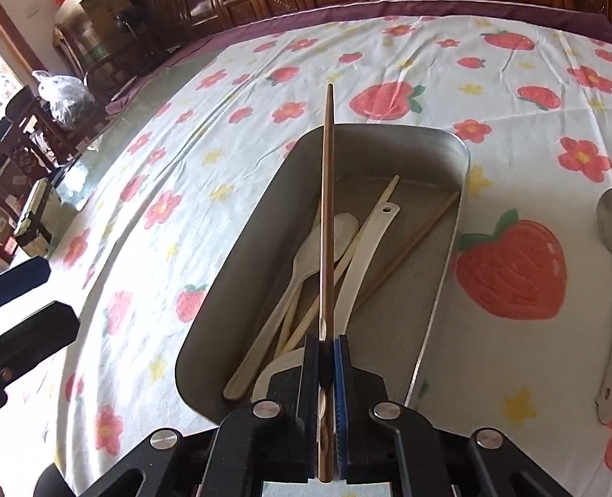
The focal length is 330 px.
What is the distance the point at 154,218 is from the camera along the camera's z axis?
343 millimetres

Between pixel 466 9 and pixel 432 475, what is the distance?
3.500ft

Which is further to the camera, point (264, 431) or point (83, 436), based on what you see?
point (83, 436)

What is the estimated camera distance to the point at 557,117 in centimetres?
23.0

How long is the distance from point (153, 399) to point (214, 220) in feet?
0.553

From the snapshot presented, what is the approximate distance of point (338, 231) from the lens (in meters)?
0.224

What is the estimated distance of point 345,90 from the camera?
0.355 m

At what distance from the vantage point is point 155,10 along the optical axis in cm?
134.4

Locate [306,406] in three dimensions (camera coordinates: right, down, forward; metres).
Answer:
(0.000, 0.042, 0.080)

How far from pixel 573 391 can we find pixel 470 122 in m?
0.239

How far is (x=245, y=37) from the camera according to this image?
1.058 m

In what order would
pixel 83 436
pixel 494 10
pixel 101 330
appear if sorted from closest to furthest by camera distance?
pixel 83 436 < pixel 101 330 < pixel 494 10

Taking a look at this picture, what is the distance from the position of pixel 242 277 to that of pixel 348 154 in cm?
12.3

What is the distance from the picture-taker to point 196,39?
140.6 cm

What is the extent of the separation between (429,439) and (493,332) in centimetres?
12.9

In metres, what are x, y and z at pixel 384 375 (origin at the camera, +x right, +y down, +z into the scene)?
(0.044, 0.072, 0.174)

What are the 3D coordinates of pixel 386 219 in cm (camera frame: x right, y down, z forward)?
(5.3, -2.0, 21.4)

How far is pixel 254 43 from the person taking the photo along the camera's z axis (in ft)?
1.976

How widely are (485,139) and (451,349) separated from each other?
0.613ft

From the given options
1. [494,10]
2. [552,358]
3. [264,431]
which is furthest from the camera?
[494,10]

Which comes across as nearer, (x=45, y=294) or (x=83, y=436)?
(x=83, y=436)

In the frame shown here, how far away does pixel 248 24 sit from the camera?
1235 mm

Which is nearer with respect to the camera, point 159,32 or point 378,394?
point 378,394
